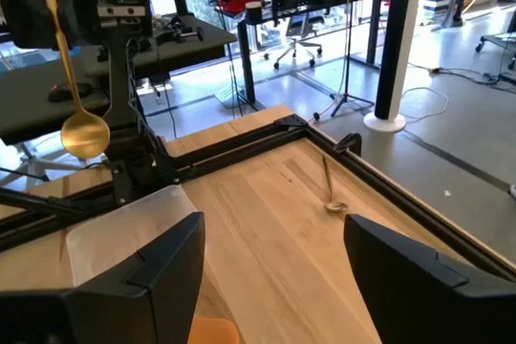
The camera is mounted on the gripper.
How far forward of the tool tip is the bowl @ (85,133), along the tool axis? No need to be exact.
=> 17 centimeters
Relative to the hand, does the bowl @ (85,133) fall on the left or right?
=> left
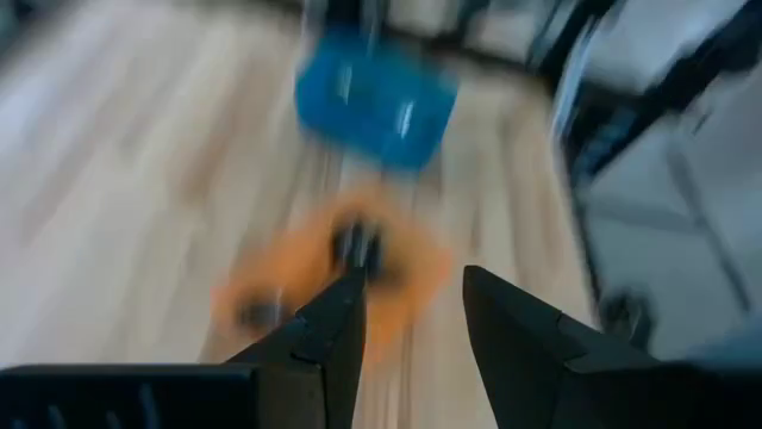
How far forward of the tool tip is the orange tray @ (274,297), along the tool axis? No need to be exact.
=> 22 centimeters
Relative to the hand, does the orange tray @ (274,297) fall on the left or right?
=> left
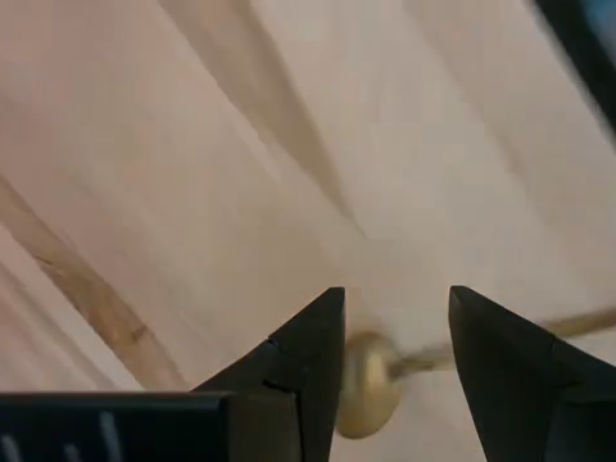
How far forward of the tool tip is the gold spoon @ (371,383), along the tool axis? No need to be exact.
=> 5 centimeters
